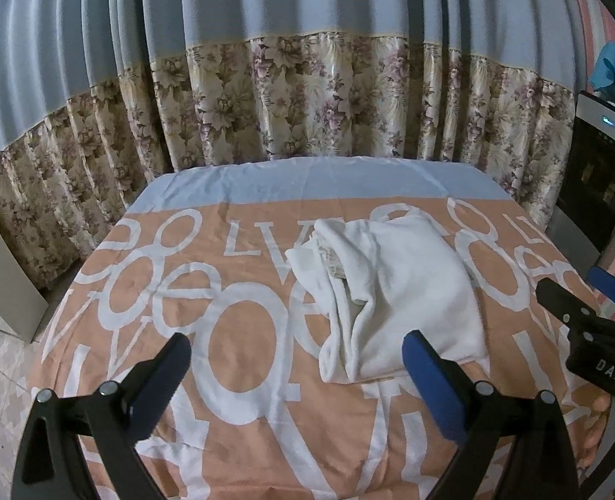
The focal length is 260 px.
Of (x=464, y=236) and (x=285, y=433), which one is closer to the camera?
(x=285, y=433)

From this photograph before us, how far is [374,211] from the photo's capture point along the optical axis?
19.90 inches

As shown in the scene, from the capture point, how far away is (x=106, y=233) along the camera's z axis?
1.104m

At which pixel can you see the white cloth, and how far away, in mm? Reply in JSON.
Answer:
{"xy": [398, 301], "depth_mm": 277}

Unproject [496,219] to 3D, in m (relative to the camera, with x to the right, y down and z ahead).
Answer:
(0.431, -0.070, 0.483)

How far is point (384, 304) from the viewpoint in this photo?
273 mm

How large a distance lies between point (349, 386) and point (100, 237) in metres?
1.471

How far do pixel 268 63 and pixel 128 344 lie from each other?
84.7 cm

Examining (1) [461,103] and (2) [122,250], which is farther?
(1) [461,103]

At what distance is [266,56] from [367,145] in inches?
19.58

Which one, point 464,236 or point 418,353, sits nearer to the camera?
point 418,353

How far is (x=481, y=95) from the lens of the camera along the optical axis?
0.667 metres

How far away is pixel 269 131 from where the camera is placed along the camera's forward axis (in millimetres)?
851

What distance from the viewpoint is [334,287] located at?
290 mm

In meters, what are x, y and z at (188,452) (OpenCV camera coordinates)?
(-0.112, 0.194, 0.177)

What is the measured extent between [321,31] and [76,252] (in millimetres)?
1750

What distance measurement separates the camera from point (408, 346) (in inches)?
4.08

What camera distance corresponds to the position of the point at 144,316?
1.038 ft
